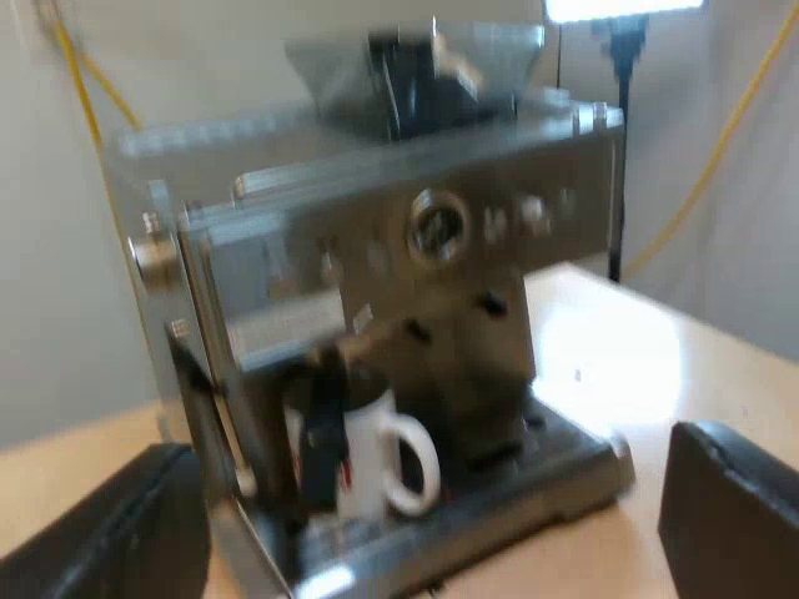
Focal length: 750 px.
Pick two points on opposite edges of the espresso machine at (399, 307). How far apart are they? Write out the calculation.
Actual span ~ 38.9 cm
Edge pixels: (341, 38), (456, 570)
Span in pixels = sqrt((456 - 341)**2 + (570 - 38)**2) = 544 px
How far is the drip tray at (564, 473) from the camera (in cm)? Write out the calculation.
Actual span ~ 29.3 cm
Edge pixels: (264, 574), (618, 442)
Span in pixels = sqrt((618 - 264)**2 + (574 - 442)**2) = 378 px
Distance from the camera = focal length * actual span / span in pixels = 750 * 29.3 / 378 = 58.1 cm
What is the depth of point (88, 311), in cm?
117.5
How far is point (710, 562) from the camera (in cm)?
10.4
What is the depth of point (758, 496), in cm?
9.1
